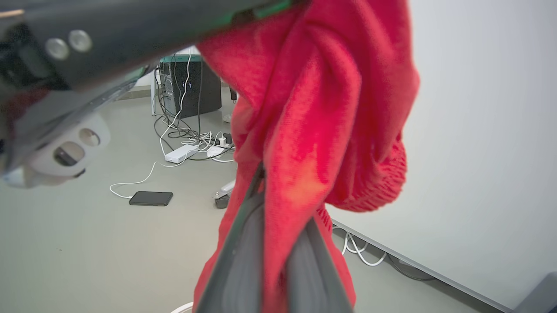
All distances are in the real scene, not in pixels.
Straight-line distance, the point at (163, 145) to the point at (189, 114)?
57.8 cm
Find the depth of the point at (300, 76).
6.9 cm
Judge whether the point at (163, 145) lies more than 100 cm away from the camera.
Yes
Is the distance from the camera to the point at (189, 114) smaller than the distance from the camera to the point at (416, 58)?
No
